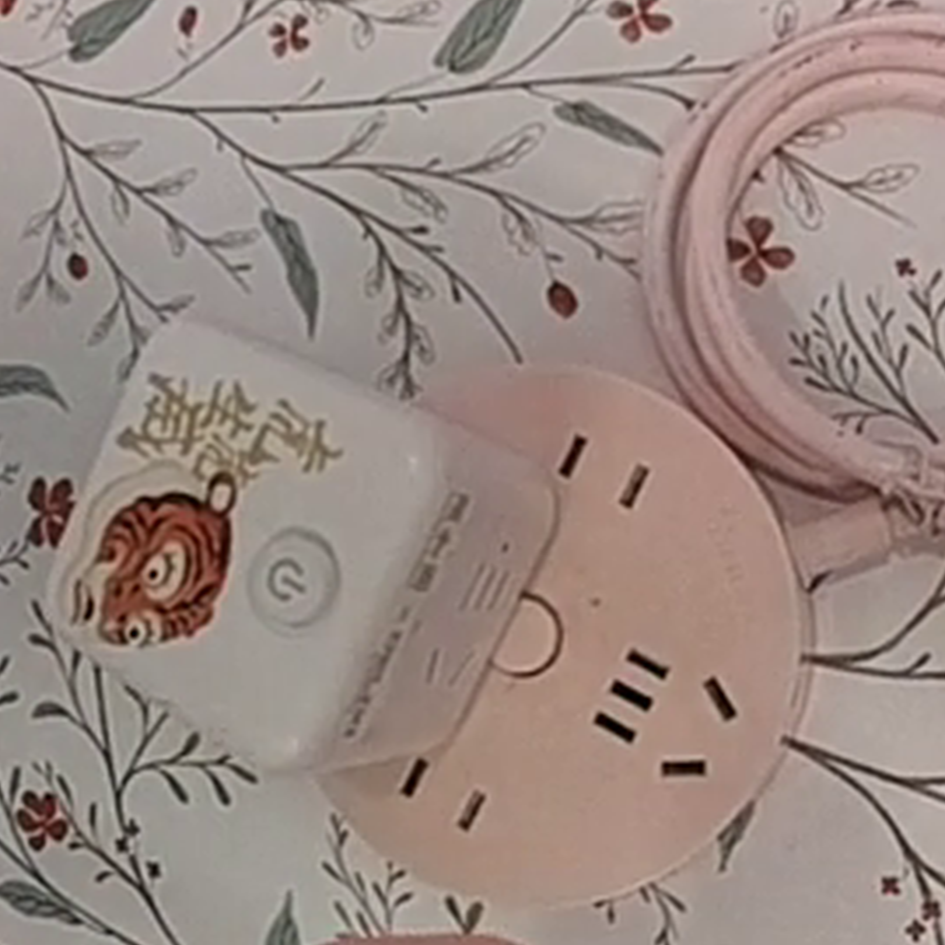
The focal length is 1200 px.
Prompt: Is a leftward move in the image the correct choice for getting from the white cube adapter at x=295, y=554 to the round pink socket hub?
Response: no

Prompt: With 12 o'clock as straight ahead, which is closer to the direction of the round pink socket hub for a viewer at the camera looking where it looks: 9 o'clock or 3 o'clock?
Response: 3 o'clock

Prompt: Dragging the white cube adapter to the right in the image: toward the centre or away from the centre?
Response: toward the centre

